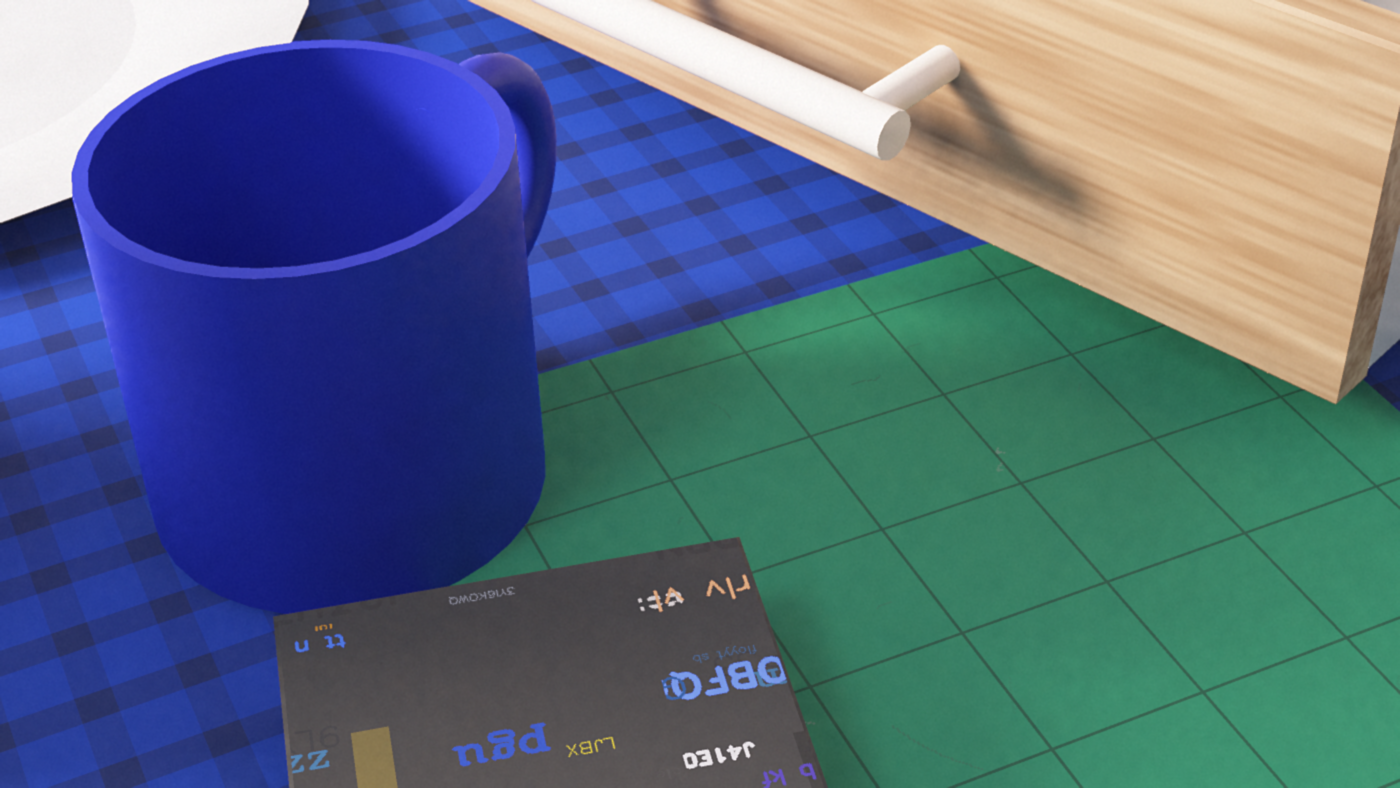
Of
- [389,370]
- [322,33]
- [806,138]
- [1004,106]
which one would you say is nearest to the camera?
[389,370]

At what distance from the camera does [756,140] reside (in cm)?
54.4

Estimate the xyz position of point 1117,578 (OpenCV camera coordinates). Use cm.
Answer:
(8.2, 3.6, 41.5)

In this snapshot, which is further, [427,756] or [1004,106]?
[1004,106]

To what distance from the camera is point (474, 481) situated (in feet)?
1.338

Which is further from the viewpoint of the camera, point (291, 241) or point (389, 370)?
point (291, 241)

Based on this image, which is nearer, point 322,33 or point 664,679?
point 664,679

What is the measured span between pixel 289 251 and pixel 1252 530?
0.208 meters

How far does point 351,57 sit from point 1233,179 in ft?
0.577

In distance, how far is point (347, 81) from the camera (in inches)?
16.80

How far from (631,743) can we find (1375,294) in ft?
0.572

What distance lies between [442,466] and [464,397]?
1.5cm

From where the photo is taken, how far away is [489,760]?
349 mm

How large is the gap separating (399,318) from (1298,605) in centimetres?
18.0

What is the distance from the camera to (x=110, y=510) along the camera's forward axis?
0.438m

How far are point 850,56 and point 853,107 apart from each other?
45 millimetres

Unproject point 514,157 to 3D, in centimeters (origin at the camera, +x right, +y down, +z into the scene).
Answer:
(-3.4, -4.4, 39.1)

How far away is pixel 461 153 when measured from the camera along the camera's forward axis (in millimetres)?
425

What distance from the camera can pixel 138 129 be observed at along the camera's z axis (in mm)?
410

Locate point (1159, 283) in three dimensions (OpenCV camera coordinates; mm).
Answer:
(96, -23, 441)

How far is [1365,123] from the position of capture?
38.7cm

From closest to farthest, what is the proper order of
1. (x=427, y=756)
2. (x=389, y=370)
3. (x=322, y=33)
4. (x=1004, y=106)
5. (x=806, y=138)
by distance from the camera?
(x=427, y=756) < (x=389, y=370) < (x=1004, y=106) < (x=806, y=138) < (x=322, y=33)

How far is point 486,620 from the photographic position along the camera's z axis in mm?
375
